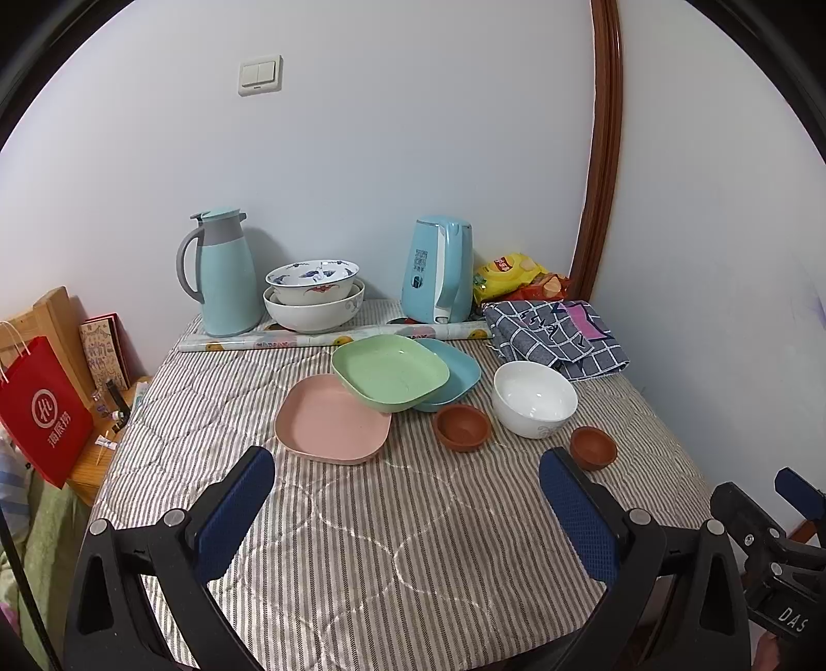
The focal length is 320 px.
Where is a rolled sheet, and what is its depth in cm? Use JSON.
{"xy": [330, 338], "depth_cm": 53.7}
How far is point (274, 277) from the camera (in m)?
0.570
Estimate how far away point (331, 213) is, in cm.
59.7
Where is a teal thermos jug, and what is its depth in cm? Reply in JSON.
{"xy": [222, 273], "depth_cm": 48.8}
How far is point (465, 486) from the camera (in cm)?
33.7
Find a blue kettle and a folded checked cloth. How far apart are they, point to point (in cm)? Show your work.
Blue kettle: at (438, 268), depth ≈ 54.8 cm
Folded checked cloth: at (557, 330), depth ≈ 55.9 cm
Difference across the image ≈ 25.4 cm
Depth difference = 55.9 − 54.8 = 1.1 cm
Distance = √(difference across the image² + depth difference²) = √(25.4² + 1.1²) = 25.4 cm
